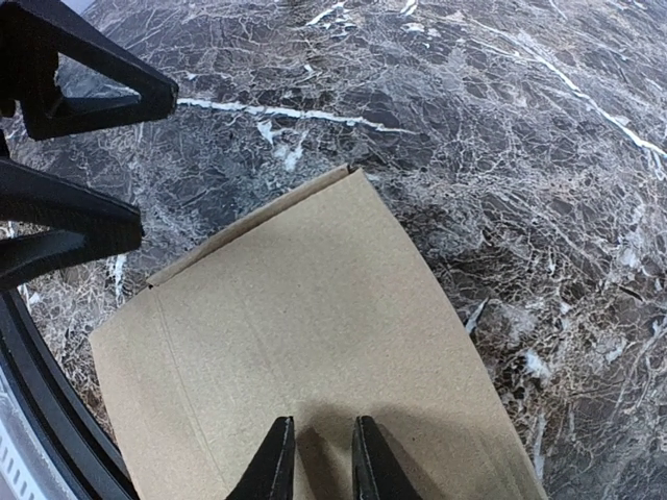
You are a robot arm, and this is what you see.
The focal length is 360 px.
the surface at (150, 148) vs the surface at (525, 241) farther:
the surface at (150, 148)
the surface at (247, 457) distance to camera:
0.100 meters
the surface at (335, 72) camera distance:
0.210 meters
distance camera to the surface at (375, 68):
0.205 meters
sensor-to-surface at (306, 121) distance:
0.201 meters
